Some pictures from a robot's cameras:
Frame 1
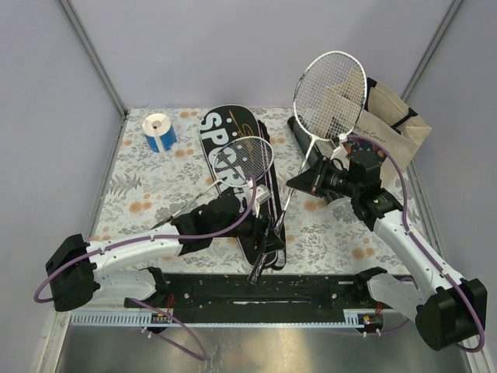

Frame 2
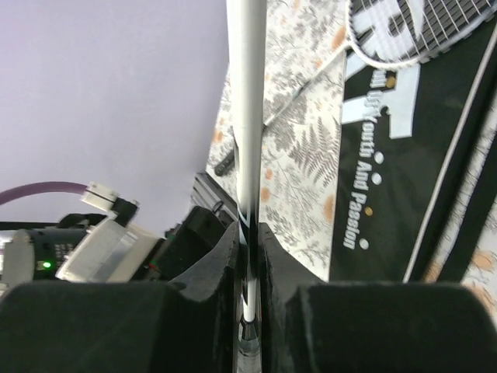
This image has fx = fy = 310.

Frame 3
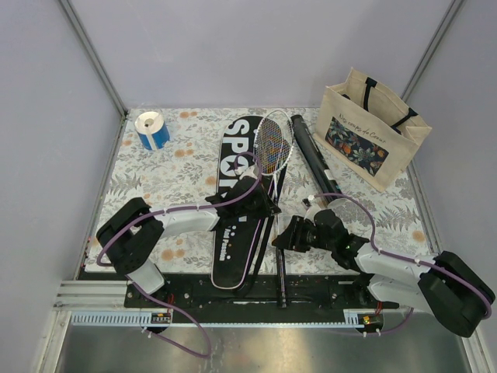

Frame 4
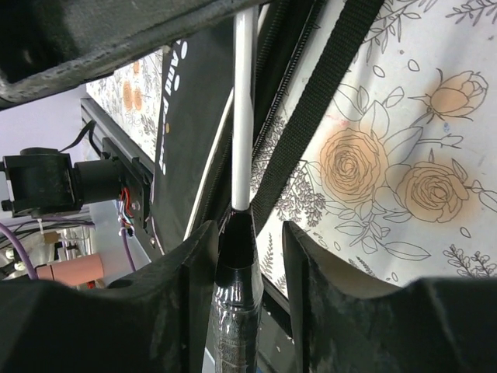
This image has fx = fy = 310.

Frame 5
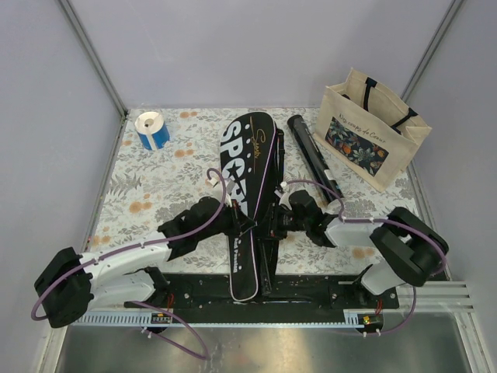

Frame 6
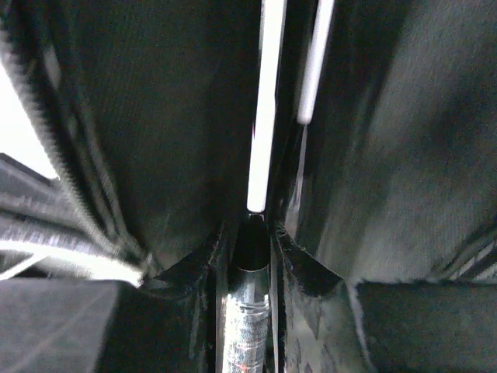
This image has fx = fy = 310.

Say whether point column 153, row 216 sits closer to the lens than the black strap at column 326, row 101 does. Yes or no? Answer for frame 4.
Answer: No.
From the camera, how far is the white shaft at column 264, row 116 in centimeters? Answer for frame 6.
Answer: 11.5
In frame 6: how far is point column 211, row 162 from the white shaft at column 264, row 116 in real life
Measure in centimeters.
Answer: 3.1
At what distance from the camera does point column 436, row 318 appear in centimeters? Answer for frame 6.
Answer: 3.1
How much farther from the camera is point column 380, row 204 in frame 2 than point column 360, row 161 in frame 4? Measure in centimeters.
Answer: 18.9
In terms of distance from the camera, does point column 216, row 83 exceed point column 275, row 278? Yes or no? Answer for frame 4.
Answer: No.
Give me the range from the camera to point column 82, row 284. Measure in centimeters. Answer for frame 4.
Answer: 76.7
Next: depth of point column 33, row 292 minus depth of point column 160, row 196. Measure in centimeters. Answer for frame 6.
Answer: -8.4
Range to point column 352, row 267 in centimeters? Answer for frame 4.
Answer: 8.9
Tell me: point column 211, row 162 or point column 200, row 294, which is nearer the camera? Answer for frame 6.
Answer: point column 200, row 294
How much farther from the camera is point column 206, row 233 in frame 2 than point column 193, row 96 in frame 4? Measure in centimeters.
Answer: 3.6
